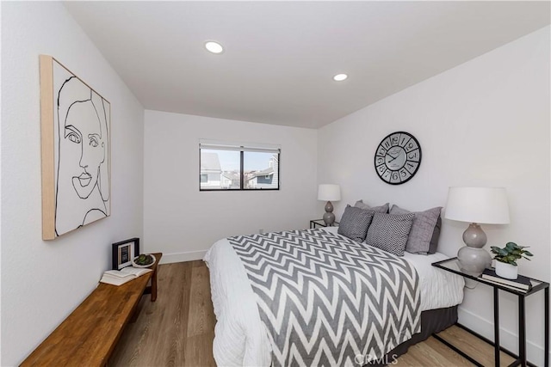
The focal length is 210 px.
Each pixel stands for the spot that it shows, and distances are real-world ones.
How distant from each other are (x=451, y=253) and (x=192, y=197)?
3395mm

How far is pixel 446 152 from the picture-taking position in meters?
2.05

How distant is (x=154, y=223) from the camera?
3.21 meters

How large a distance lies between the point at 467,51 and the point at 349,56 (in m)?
0.96

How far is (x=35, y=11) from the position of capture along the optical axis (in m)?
1.04

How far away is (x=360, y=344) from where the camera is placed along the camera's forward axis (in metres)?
1.36

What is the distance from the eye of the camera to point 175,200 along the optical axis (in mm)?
3324

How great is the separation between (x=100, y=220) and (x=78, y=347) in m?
0.96

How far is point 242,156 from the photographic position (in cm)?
375

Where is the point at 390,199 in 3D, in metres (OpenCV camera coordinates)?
(1.44, 0.21, 2.62)

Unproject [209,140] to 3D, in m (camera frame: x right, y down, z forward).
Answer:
(-1.09, -0.71, 3.46)

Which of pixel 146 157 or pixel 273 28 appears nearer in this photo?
pixel 273 28

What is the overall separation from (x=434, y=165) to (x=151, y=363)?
3.01 meters

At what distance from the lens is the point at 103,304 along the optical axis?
147 centimetres

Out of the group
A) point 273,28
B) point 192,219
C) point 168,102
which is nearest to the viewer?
point 273,28

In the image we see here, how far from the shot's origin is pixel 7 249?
89 cm

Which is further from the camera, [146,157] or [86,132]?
[146,157]

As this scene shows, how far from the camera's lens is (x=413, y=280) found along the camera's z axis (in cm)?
164

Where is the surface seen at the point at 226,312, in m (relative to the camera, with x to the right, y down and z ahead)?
(-0.29, 0.77, 1.24)

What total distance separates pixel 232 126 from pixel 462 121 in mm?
3015

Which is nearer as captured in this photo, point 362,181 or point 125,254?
point 125,254

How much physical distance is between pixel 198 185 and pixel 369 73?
2.84 m

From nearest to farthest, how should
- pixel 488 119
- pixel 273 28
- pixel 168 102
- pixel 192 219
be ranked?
pixel 273 28
pixel 488 119
pixel 168 102
pixel 192 219
